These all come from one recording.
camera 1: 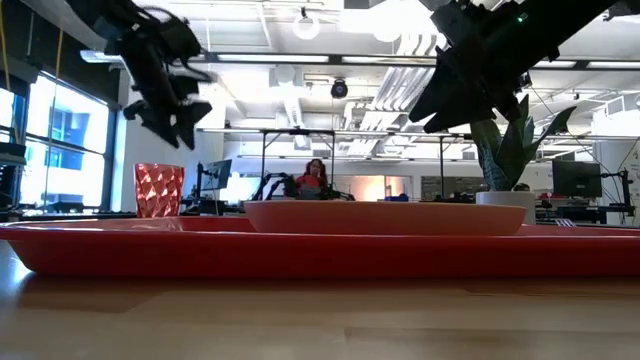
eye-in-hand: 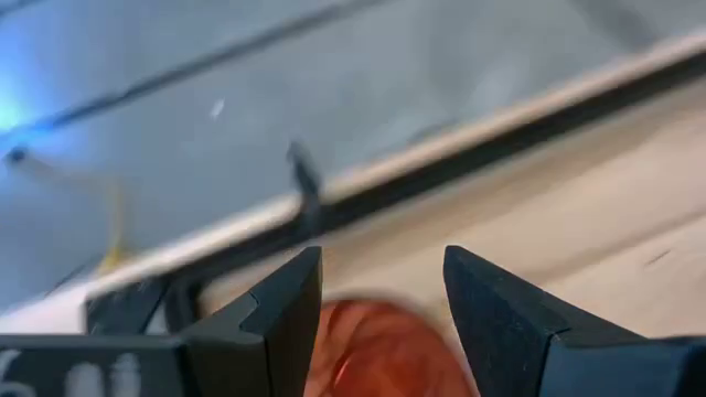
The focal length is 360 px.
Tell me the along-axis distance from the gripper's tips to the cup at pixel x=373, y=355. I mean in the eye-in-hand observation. approximately 91 mm
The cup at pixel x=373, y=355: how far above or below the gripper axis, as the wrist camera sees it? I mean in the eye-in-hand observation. down 121 mm
